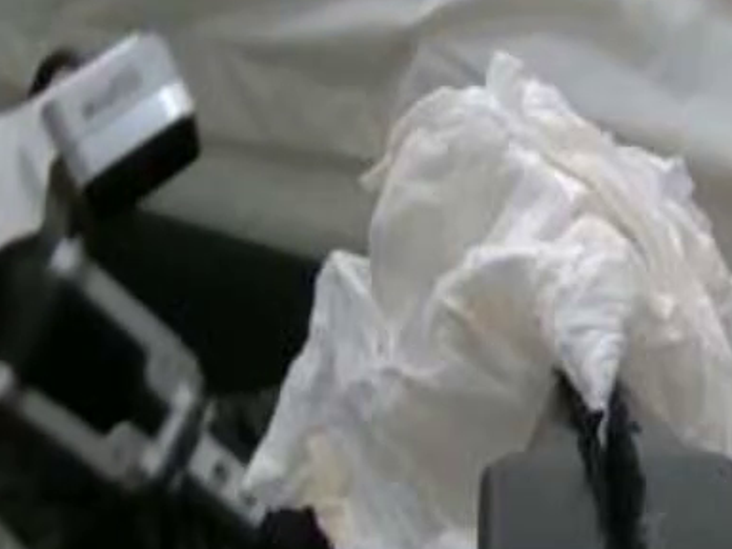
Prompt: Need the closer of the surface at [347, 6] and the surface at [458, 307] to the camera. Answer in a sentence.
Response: The closer one is the surface at [458, 307].

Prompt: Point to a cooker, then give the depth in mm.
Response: The camera can't see the cooker from here.

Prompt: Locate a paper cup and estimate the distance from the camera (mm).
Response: I don't see any paper cup in this image.

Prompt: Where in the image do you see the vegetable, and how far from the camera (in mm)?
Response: The camera can't see the vegetable from here.

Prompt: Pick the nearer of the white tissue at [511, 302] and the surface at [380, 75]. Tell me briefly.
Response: the white tissue at [511, 302]

